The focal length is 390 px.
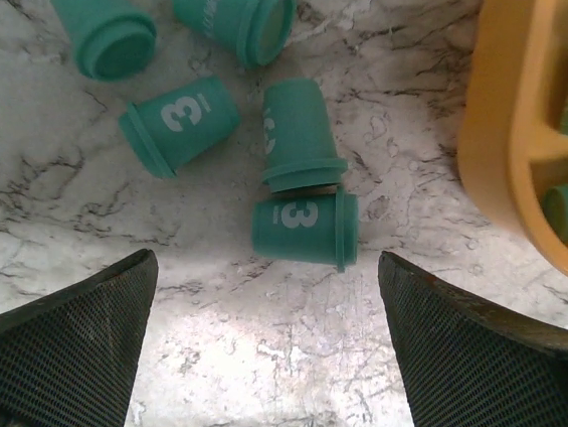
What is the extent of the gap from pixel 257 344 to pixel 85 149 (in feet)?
0.409

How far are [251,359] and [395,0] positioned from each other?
0.590ft

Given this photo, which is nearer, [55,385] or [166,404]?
[55,385]

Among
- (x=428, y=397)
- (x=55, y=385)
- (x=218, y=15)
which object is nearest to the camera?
(x=55, y=385)

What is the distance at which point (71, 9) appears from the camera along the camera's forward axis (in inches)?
5.83

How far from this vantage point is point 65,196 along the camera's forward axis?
0.602 ft

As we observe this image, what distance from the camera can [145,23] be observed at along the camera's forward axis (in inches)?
6.12

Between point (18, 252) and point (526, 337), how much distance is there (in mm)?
208

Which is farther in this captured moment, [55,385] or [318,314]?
[318,314]

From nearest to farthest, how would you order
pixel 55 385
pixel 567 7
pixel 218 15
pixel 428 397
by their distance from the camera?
pixel 55 385, pixel 428 397, pixel 218 15, pixel 567 7

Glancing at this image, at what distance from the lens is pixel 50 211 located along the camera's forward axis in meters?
0.184

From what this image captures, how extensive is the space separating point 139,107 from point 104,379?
100mm

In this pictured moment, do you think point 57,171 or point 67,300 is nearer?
point 67,300

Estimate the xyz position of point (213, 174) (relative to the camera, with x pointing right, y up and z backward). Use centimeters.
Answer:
(-3.3, 1.8, -18.3)

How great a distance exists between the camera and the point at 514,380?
2.71 inches

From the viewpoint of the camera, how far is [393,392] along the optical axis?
7.73 inches

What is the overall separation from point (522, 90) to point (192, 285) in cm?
15.2

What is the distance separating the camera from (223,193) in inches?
7.25

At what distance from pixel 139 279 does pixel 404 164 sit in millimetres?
126

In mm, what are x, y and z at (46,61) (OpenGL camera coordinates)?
(-110, 70, -176)

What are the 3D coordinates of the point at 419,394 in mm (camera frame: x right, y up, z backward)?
(38, -51, -111)

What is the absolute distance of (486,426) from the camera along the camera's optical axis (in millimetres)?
79

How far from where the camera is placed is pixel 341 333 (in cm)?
19.3
